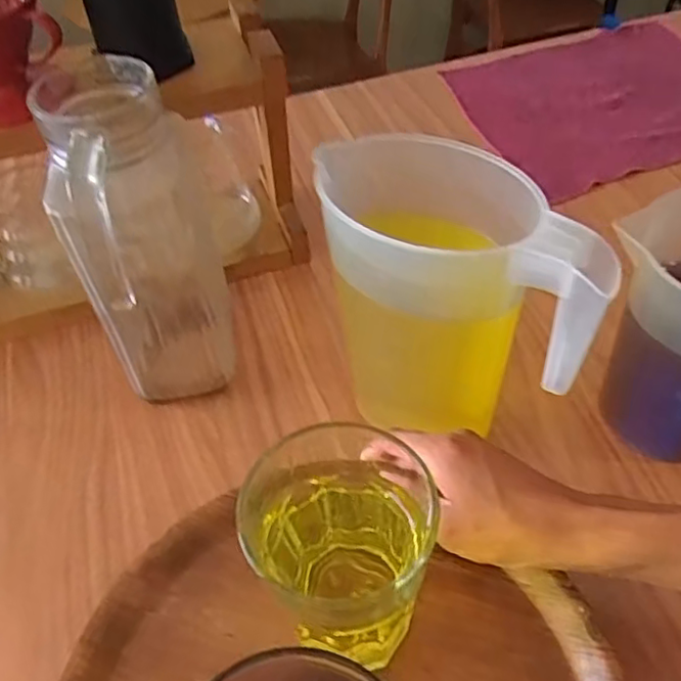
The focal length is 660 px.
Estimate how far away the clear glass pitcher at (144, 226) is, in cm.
48.2
